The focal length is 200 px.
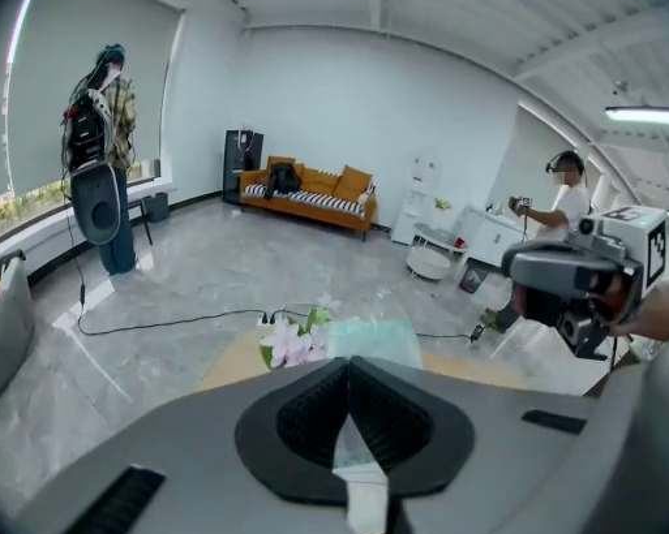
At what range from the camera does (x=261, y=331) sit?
0.535m

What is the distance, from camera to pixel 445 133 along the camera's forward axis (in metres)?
2.110

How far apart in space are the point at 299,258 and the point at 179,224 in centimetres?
155.4

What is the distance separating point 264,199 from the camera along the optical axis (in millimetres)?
2341

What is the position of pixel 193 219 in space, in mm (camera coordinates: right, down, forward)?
(-1744, -579, 2131)

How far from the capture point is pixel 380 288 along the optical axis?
5.458ft

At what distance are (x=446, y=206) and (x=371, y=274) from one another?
107.3cm

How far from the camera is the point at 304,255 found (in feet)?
6.213

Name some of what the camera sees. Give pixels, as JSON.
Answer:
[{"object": "package", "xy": [369, 335]}]

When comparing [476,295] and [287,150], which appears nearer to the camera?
[476,295]

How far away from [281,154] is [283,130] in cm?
34.9

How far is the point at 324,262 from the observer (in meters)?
1.859

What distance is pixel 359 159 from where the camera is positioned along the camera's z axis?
2.532 m

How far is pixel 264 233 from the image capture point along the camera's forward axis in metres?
2.132

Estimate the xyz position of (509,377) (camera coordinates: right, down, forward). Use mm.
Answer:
(621, 404, 502)

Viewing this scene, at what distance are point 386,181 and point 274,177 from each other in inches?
59.88

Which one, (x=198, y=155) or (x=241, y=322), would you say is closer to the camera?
(x=241, y=322)

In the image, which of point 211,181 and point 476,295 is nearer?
point 476,295
